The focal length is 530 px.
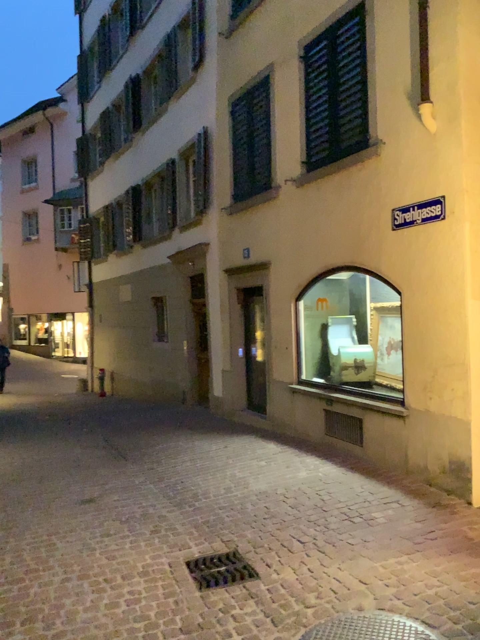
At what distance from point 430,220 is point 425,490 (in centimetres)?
237

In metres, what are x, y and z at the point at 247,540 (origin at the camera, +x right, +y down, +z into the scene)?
(0.06, 1.63, 3.81)

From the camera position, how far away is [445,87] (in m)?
4.51

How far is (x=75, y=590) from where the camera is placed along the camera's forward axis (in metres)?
3.16

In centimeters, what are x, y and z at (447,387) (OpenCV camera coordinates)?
(181, 65, 459)

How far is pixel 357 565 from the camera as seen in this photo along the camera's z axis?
3287 millimetres

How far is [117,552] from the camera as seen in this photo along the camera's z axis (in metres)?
3.68

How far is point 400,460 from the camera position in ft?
16.2

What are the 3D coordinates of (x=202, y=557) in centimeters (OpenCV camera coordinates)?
(-25, 165, 357)

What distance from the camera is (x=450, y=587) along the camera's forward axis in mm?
2961

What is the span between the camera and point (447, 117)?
4508mm

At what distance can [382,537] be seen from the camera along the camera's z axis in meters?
3.69

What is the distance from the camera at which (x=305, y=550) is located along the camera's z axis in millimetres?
3564

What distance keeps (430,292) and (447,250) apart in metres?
0.40
